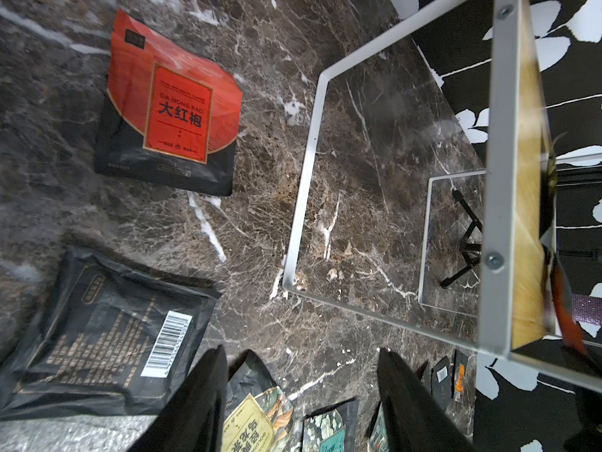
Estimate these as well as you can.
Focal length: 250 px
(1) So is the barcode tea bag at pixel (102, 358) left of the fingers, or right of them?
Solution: Left.
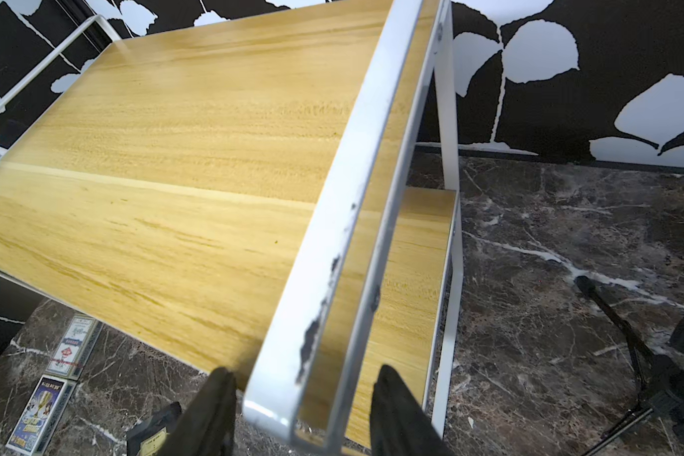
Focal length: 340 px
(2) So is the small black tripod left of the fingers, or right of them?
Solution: Right.
